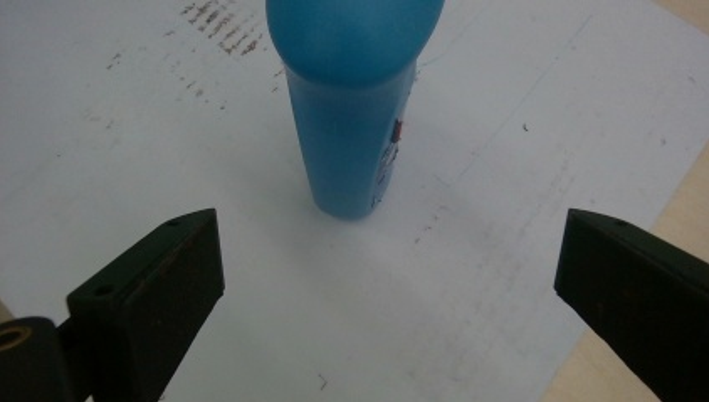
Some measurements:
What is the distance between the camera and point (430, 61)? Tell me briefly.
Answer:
28.6 cm, roughly.
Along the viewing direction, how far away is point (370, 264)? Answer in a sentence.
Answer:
The depth is 24.0 cm.
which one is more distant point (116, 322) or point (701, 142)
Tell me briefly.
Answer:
Probably point (701, 142).
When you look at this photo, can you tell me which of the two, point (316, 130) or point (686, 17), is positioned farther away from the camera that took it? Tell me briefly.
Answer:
Looks like point (686, 17).
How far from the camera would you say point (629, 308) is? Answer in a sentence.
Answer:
I'd say 7.4 cm.
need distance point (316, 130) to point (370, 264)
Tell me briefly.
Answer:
Best guess: 12.5 cm.
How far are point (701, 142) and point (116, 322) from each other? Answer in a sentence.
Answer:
The distance is about 36.5 cm.
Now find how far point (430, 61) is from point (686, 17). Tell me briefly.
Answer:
Roughly 21.6 cm.
